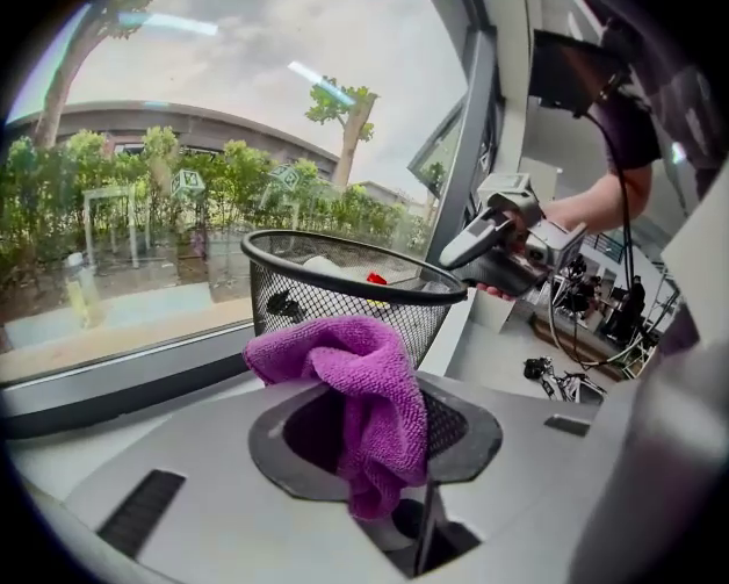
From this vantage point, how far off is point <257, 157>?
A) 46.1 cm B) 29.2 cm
B

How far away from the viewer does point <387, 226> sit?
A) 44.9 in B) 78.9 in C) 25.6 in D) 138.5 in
C

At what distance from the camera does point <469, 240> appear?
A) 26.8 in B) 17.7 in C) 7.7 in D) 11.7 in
C

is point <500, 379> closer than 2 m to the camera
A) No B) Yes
B

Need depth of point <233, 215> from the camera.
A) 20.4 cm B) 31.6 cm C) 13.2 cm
B

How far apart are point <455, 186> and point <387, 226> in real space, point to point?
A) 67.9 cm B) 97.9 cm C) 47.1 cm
C

